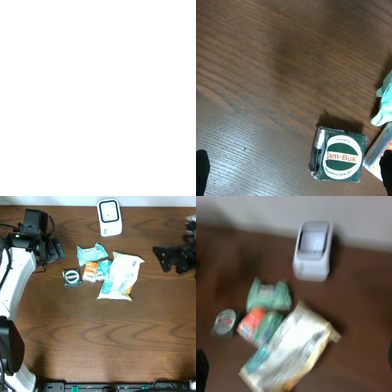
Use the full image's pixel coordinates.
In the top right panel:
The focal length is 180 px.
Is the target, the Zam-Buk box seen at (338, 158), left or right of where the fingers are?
Right
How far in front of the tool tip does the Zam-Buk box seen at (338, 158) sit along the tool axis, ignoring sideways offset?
9.2 cm
